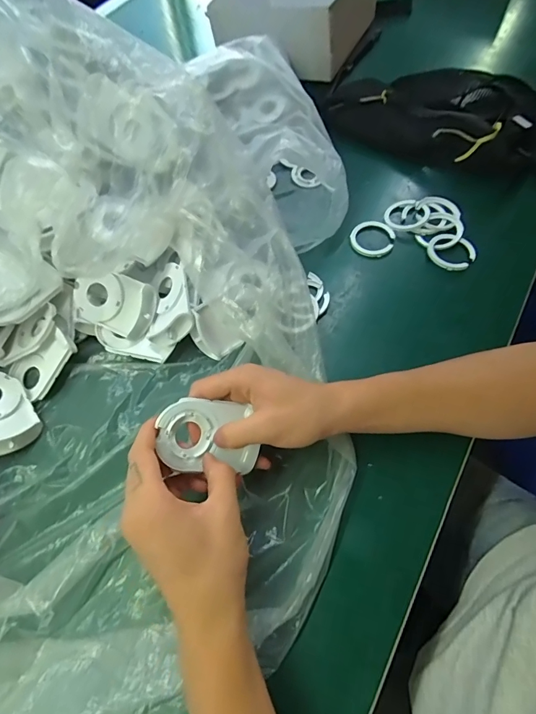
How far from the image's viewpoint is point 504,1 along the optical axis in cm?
71.8

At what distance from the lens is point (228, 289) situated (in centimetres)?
40.0

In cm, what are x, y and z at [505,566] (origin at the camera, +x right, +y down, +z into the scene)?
(25.2, 22.1, 43.3)

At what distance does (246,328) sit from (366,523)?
19.5cm

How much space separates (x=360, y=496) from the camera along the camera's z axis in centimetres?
33.5

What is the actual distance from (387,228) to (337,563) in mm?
368

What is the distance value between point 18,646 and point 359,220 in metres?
0.518

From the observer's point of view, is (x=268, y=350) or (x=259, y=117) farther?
(x=259, y=117)

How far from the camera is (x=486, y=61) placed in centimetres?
68.5

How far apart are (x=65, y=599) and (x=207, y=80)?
1.899 feet

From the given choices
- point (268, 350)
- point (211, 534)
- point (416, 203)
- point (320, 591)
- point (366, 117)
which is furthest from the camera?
point (366, 117)

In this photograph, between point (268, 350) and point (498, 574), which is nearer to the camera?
point (268, 350)

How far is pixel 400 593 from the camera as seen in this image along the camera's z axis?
0.302 metres

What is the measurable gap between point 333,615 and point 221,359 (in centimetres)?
23.9

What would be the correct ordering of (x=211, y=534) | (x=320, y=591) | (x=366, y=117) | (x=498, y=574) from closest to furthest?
(x=211, y=534) → (x=320, y=591) → (x=498, y=574) → (x=366, y=117)

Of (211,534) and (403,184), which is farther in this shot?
(403,184)

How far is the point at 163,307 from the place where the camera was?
41.4 centimetres

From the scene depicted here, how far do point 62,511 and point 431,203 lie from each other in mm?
514

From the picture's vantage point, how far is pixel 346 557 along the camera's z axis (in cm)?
31.4

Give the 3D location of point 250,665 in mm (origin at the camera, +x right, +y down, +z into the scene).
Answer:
(-11, 188, 250)

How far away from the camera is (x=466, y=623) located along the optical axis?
418 millimetres

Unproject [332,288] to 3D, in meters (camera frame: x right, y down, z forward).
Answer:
(0.072, -0.076, 0.454)

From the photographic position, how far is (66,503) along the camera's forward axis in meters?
0.357
